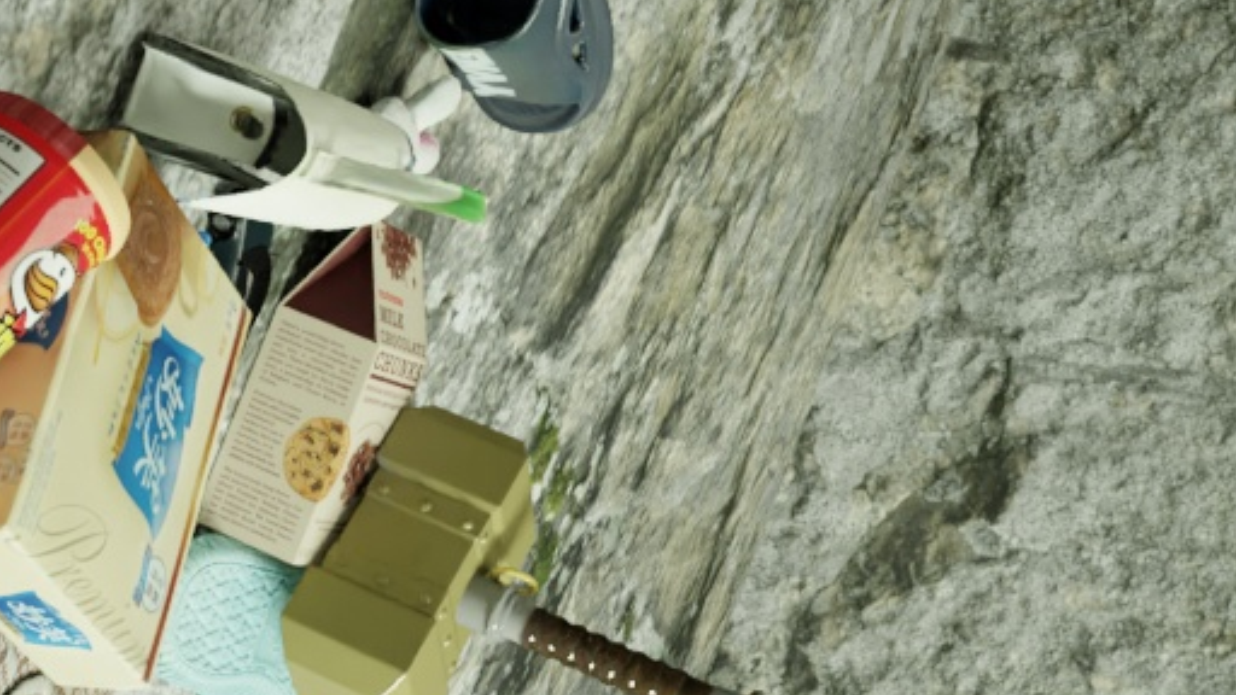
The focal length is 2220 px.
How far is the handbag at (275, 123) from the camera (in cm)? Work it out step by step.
Edges: (115, 106), (484, 200)
Physical span ≈ 18.8 cm
Span in pixels = sqrt((484 - 115)^2 + (200 - 106)^2) = 381 px
Depth = focal length * physical span / span in pixels = 2220 * 18.8 / 381 = 109.5 cm
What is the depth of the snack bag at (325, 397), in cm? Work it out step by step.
Edges: (403, 229), (247, 546)
Physical span ≈ 21.5 cm
Span in pixels = sqrt((403 - 247)^2 + (546 - 229)^2) = 353 px
Depth = focal length * physical span / span in pixels = 2220 * 21.5 / 353 = 135.2 cm
